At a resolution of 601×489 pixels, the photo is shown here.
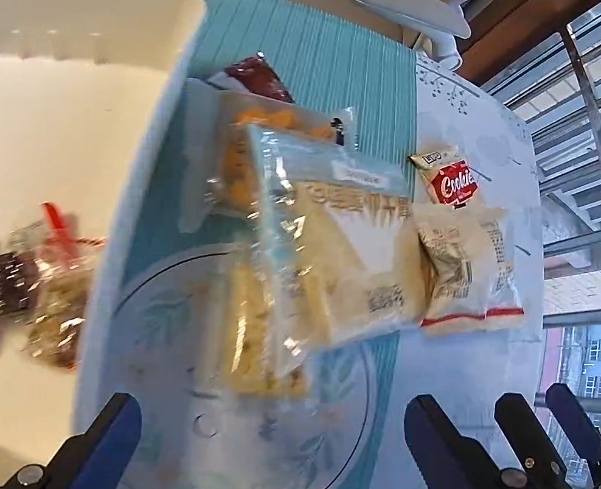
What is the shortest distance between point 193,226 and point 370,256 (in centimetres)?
10.9

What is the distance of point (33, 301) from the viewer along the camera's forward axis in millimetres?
185

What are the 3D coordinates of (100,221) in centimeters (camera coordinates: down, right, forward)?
(-1.8, -13.0, 22.1)

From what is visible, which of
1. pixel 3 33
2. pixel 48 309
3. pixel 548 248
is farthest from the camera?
pixel 548 248

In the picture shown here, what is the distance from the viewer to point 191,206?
0.734 feet

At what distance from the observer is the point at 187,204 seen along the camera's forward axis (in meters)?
0.224

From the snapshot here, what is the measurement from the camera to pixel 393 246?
0.243 meters

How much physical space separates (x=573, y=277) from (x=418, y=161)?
1.870 meters

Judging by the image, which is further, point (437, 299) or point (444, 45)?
point (444, 45)

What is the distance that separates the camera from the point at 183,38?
221 millimetres

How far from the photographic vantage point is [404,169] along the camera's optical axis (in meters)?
0.319

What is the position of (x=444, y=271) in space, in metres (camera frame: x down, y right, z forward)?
(0.017, 0.104, 0.256)

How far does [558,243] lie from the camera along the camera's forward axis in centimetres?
49.0

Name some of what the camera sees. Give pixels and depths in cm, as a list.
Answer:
- red cookie sachet (453, 182): 31.3 cm

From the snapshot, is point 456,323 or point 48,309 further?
point 456,323

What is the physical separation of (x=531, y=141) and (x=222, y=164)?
418 millimetres

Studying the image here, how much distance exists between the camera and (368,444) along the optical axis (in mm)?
248

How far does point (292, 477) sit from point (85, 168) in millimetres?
261
